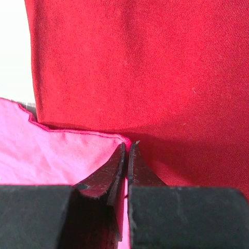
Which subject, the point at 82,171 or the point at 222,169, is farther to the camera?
the point at 82,171

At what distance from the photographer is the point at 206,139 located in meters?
0.124

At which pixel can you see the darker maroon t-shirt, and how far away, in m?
[173, 78], 0.125 m

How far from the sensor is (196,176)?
134mm

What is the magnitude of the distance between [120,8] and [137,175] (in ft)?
0.349

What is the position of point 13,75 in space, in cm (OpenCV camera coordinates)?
(-13.4, -6.0, 25.1)

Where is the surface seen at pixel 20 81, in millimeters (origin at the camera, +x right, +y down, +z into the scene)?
(-123, -51, 247)

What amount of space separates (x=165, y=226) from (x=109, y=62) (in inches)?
5.18

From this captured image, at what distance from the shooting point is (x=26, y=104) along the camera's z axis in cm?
25.5

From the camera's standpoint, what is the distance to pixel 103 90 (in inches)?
6.10

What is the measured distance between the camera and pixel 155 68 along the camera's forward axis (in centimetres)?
13.0

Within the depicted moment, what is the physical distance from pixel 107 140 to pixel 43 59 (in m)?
0.087

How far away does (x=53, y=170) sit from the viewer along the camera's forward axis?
0.239 metres

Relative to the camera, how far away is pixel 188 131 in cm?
12.9

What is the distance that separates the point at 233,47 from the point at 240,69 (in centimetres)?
1.2

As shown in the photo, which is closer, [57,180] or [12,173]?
[57,180]

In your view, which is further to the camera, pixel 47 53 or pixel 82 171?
pixel 82 171

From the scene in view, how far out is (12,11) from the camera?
0.717 feet
